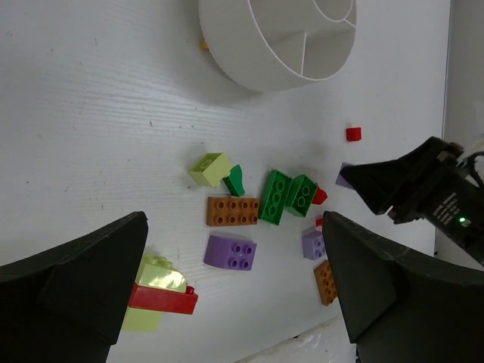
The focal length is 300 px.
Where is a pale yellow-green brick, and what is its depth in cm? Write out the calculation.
Location: (214, 166)
Edge pixels: (197, 183), (226, 156)
Size in pixels = sqrt((226 - 197)^2 + (183 - 156)^2) = 40 px
True size: about 4.0 cm
Depth = focal length * true size / size in pixels = 300 * 4.0 / 40 = 30.0 cm
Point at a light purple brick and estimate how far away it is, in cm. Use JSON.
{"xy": [342, 181], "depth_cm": 39.1}
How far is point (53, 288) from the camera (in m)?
0.079
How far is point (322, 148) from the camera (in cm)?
43.0
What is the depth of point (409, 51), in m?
0.563
